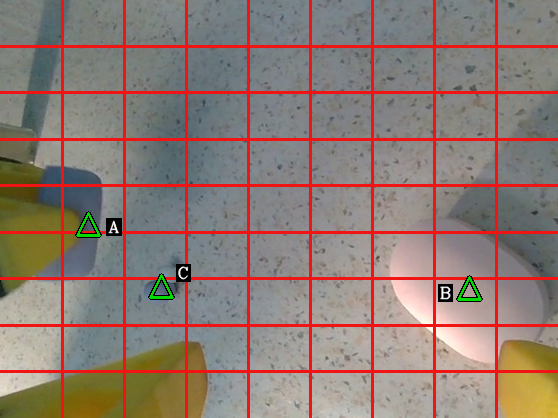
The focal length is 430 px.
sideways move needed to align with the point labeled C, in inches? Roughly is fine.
5 to the left
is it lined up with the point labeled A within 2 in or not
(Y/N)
N
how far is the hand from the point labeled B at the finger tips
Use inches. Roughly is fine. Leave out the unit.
3
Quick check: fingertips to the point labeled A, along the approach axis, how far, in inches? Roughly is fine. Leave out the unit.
4
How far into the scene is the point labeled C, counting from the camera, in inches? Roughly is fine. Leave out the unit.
10
